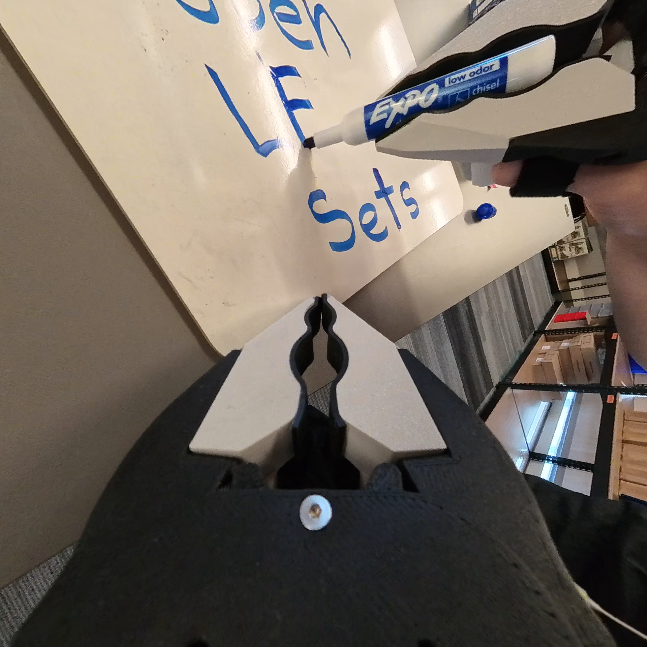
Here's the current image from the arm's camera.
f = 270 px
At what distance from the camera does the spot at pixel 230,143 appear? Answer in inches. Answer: roughly 5.4 inches
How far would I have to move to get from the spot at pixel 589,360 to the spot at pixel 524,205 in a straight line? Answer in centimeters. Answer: roughly 277.7 centimeters
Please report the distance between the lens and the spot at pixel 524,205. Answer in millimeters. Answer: roughly 485 millimeters
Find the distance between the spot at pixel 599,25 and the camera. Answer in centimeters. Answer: roughly 11.8 centimeters
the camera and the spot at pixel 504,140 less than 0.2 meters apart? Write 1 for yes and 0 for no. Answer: 1
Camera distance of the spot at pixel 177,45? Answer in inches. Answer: roughly 4.9 inches
